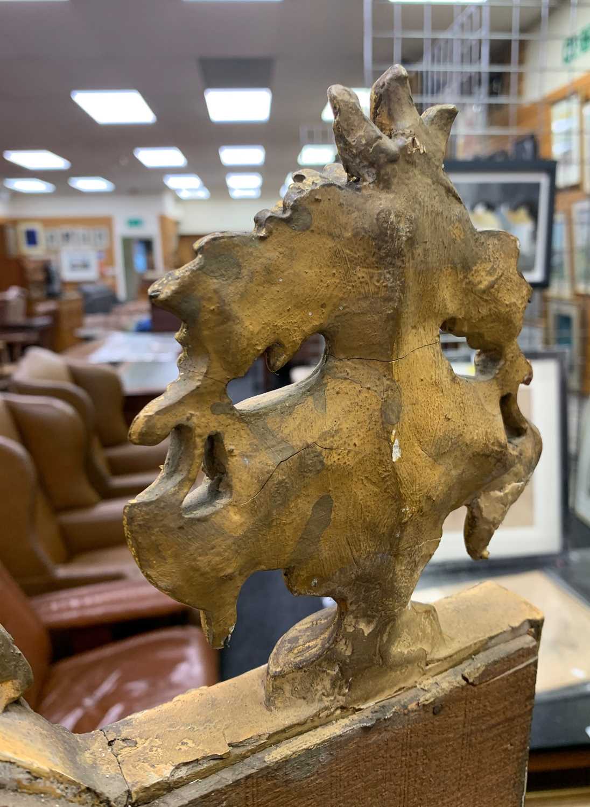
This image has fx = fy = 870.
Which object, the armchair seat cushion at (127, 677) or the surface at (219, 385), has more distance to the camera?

the armchair seat cushion at (127, 677)

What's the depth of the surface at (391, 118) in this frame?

1.44 m

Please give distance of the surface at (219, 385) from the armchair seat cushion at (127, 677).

1.11 m

